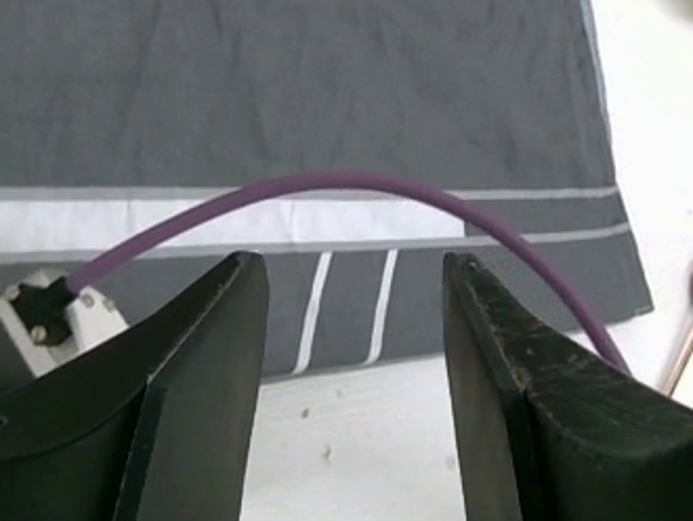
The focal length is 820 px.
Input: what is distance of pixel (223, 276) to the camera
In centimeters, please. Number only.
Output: 12.9
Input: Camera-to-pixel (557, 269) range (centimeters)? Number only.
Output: 58.3
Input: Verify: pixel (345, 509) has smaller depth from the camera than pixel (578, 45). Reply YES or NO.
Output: YES
